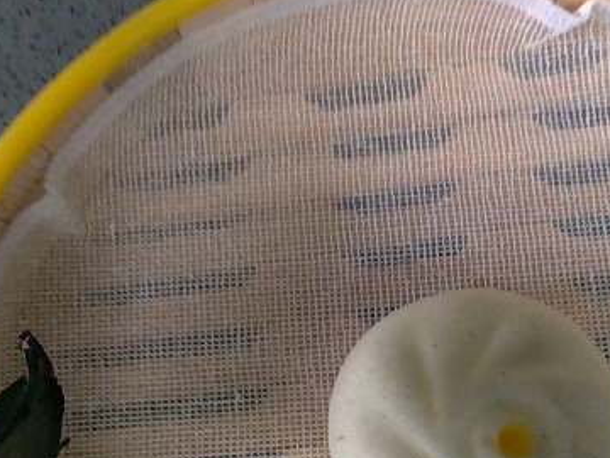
how far is the steamer basket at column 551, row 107 in front of gripper along the direction its pointing
[m] Digits only. 0.075
quick check: the steamer basket left or right of the tool tip right
I want to point straight at the steamer basket. In my camera view, up or down? up
